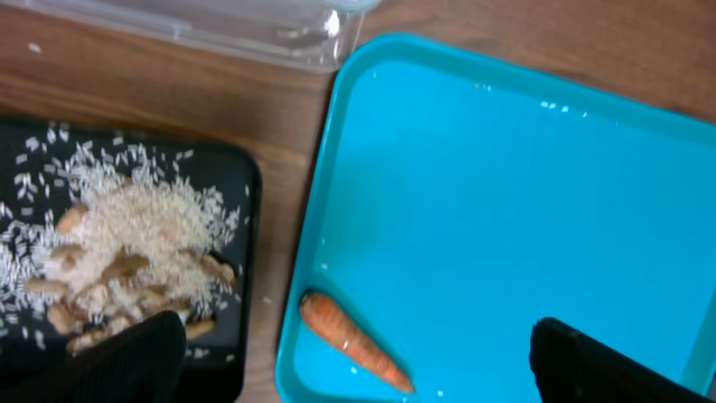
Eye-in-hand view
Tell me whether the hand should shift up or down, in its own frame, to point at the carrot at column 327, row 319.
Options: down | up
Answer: down
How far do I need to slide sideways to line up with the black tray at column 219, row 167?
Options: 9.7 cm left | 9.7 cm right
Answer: 9.7 cm left
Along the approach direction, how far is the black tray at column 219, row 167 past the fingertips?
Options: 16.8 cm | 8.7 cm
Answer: 16.8 cm
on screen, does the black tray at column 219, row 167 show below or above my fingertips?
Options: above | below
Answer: above
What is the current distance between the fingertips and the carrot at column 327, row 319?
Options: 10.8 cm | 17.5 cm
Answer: 17.5 cm
